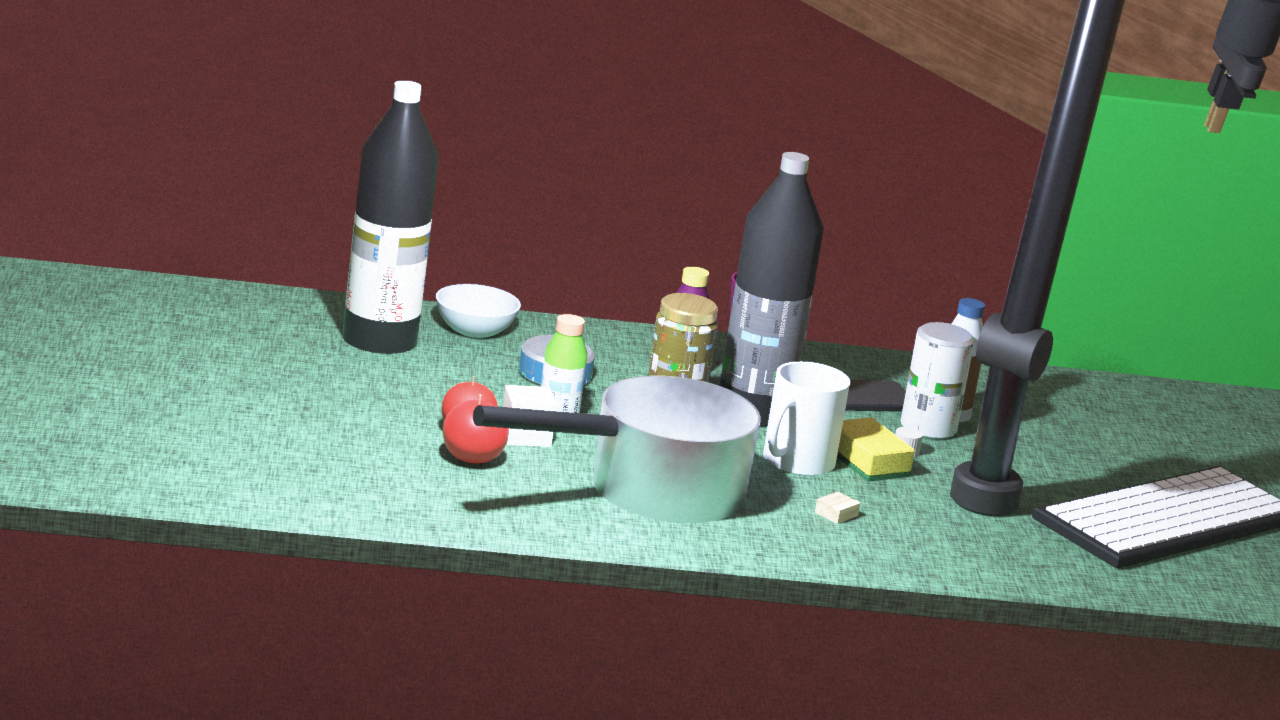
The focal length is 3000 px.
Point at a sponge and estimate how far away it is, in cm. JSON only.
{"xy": [874, 450], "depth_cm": 330.2}
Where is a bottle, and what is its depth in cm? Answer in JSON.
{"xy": [773, 286], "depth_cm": 333.9}
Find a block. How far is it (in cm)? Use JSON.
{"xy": [837, 507], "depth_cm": 319.4}
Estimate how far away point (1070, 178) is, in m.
3.156
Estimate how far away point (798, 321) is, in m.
3.367
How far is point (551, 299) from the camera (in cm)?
542.0
